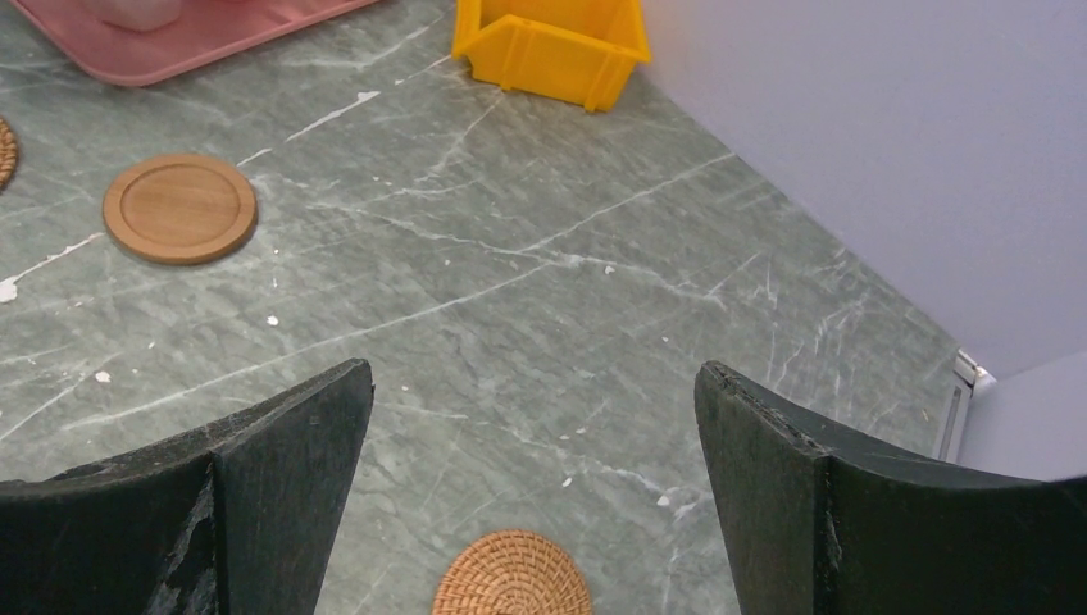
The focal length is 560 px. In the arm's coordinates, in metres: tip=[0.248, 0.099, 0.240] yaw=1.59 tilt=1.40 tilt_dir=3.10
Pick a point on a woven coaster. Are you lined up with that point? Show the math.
Woven coaster: at (514, 575)
Spot straight below the gripper: (424, 513)
Offset right in the picture ≈ 0.059 m
Offset up in the picture ≈ -0.033 m
Picture right, in the arm's axes = (cos(yaw), sin(yaw)) = (cos(1.59), sin(1.59)) = (-0.019, 1.000)
Picture up, in the arm's axes = (-sin(yaw), cos(yaw)) = (-1.000, -0.019)
Move = offset right * picture right + offset up * picture up = 0.059 * (-0.019, 1.000) + (-0.033) * (-1.000, -0.019) = (0.032, 0.060) m
New position = tip + move = (0.248, 0.099) + (0.032, 0.060) = (0.280, 0.159) m
Length of the move = sqrt(0.032^2 + 0.060^2) = 0.068 m
Lined up (within 0.02 m)? 0.068 >= 0.02, so no
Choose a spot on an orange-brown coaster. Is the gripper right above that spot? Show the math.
Orange-brown coaster: at (178, 205)
Spot straight below the gripper: (424, 513)
Offset right in the picture ≈ -0.189 m
Offset up in the picture ≈ 0.188 m
Picture right, in the arm's axes = (cos(yaw), sin(yaw)) = (cos(1.59), sin(1.59)) = (-0.019, 1.000)
Picture up, in the arm's axes = (-sin(yaw), cos(yaw)) = (-1.000, -0.019)
Move = offset right * picture right + offset up * picture up = -0.189 * (-0.019, 1.000) + 0.188 * (-1.000, -0.019) = (-0.184, -0.193) m
New position = tip + move = (0.248, 0.099) + (-0.184, -0.193) = (0.064, -0.094) m
Length of the move = sqrt((-0.184)^2 + (-0.193)^2) = 0.267 m
Lined up (within 0.02 m)? 0.267 >= 0.02, so no
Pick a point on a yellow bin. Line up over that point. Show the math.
Yellow bin: at (560, 50)
Spot straight below the gripper: (424, 513)
Offset right in the picture ≈ 0.070 m
Offset up in the picture ≈ 0.397 m
Picture right, in the arm's axes = (cos(yaw), sin(yaw)) = (cos(1.59), sin(1.59)) = (-0.019, 1.000)
Picture up, in the arm's axes = (-sin(yaw), cos(yaw)) = (-1.000, -0.019)
Move = offset right * picture right + offset up * picture up = 0.070 * (-0.019, 1.000) + 0.397 * (-1.000, -0.019) = (-0.398, 0.062) m
New position = tip + move = (0.248, 0.099) + (-0.398, 0.062) = (-0.150, 0.161) m
Length of the move = sqrt((-0.398)^2 + 0.062^2) = 0.403 m
Lined up before moving (within 0.02 m)? 0.403 >= 0.02, so no
